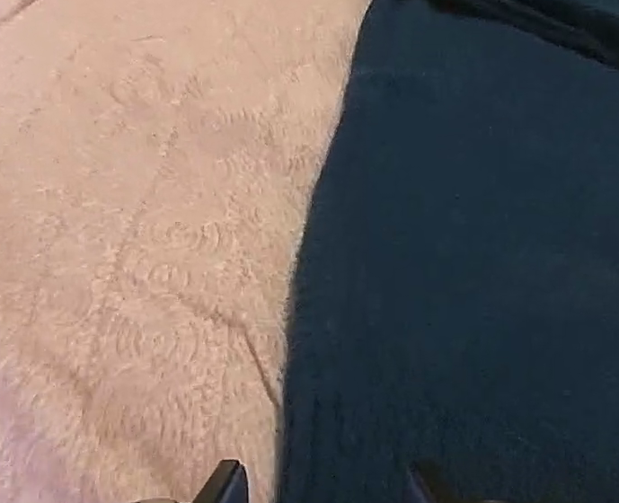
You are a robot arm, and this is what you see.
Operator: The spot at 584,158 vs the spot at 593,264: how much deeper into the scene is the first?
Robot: approx. 5.4 centimetres
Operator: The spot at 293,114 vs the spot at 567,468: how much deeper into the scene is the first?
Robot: approx. 11.2 centimetres
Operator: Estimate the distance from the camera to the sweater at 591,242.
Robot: approx. 28.1 centimetres
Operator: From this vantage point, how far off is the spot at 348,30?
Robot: approx. 38.5 centimetres
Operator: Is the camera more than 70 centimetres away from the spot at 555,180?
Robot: no
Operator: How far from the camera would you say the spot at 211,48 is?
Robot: approx. 34.4 centimetres
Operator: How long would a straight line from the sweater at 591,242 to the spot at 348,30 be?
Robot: approx. 19.3 centimetres
